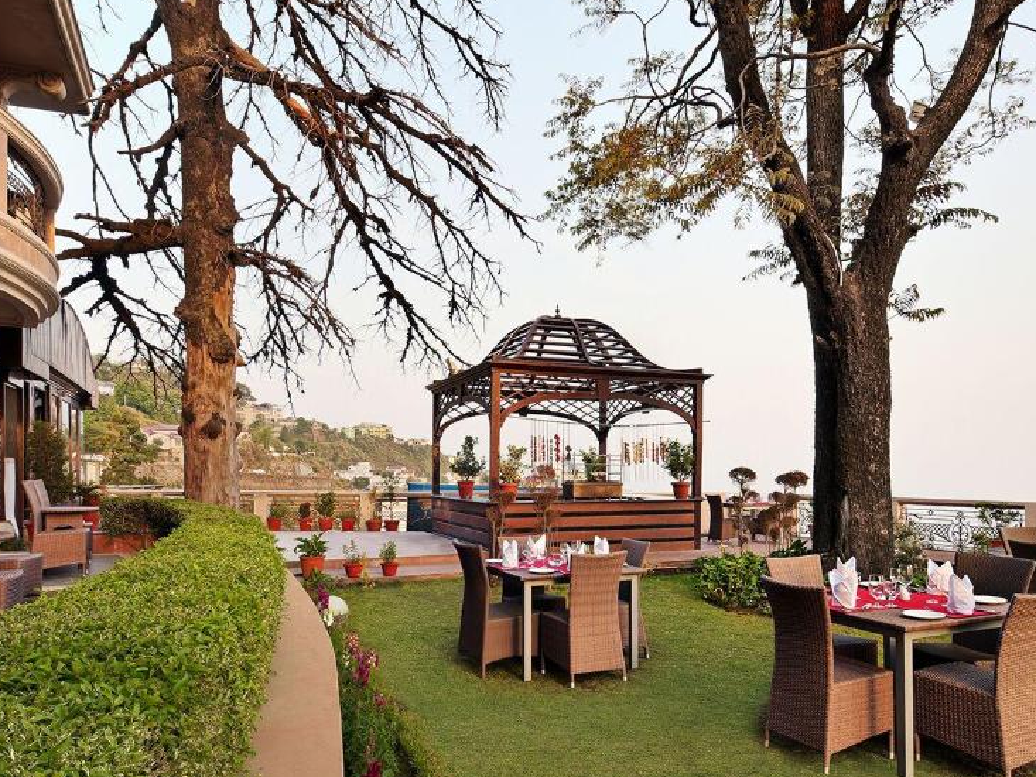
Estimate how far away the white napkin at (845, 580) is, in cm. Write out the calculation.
Endpoints: (840, 560), (849, 609)
Physical size ≈ 31.1 cm
Size in the image = √((849 − 840)² + (609 − 560)²) = 50 px
Focal length ≈ 750 px
Depth = focal length × physical size / size in the image = 750 × 31.1 / 50 = 466.5 cm
